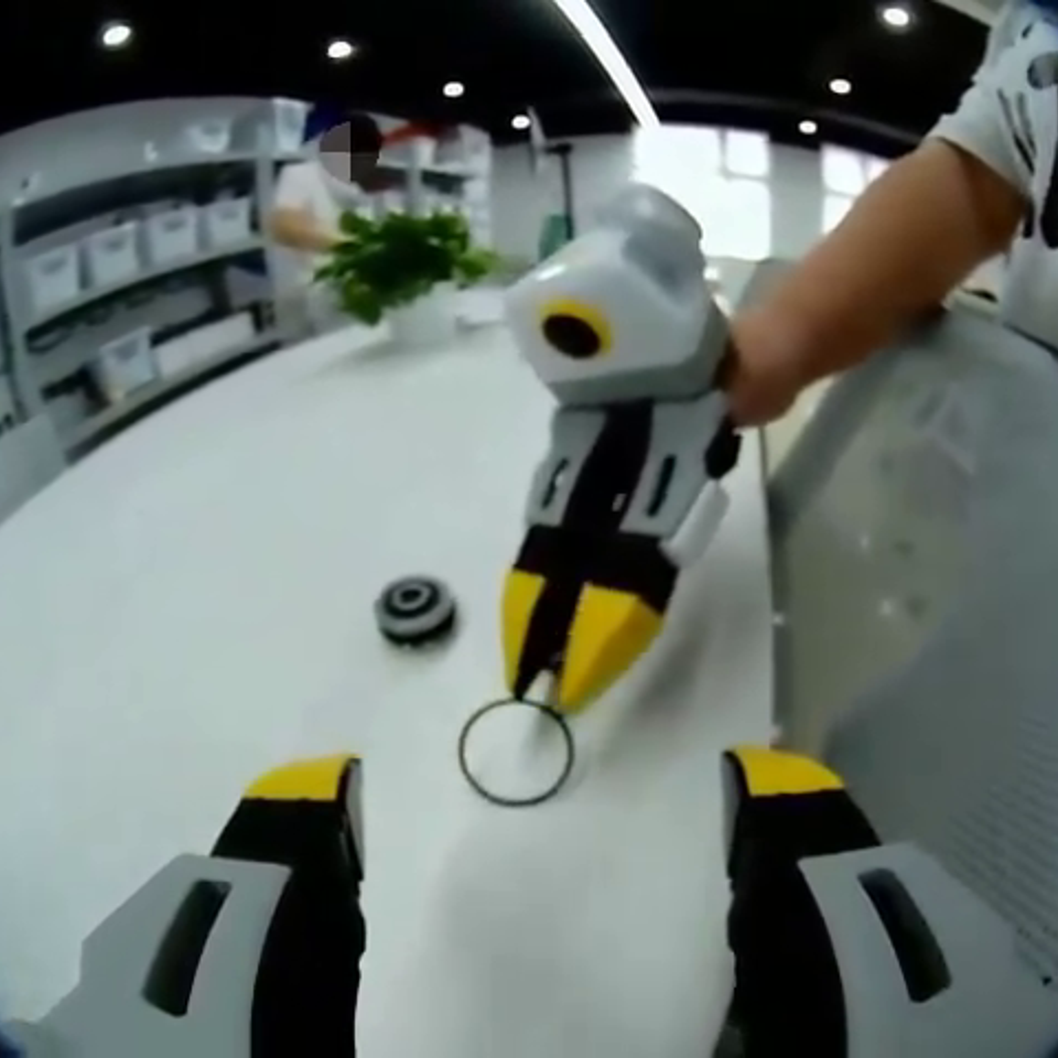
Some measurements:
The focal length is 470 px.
Question: Teleop here, how wide is the wheel so I can set the jaws? (Unit: cm) Reply in plain English.
Answer: It's about 4.1 cm across.

Question: depth of the wheel
(Unit: cm) Reply in plain English.
Answer: Estimated at 22.7 cm.

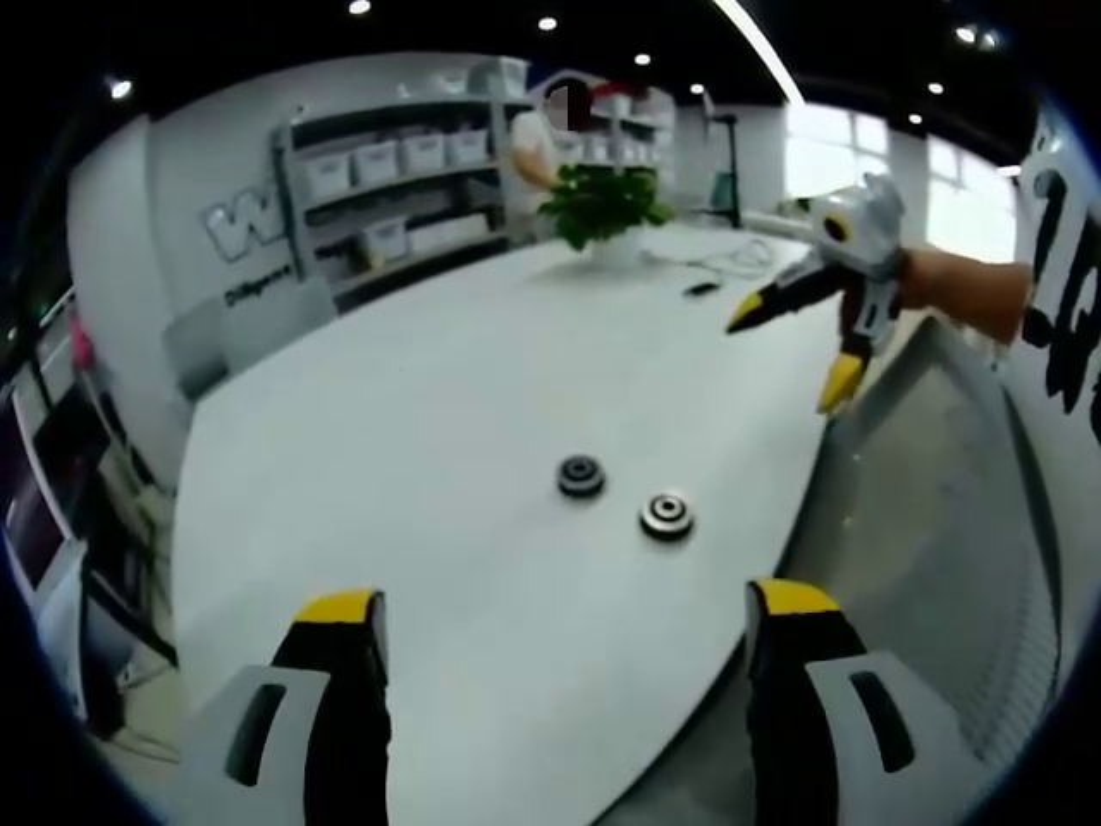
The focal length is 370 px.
Question: Teleop here, how wide is the wheels so I can set the jaws? (Unit: cm) Reply in plain English.
Answer: It's about 4.0 cm across.

Question: depth of the wheels
(Unit: cm) Reply in plain English.
Answer: Estimated at 31.1 cm.

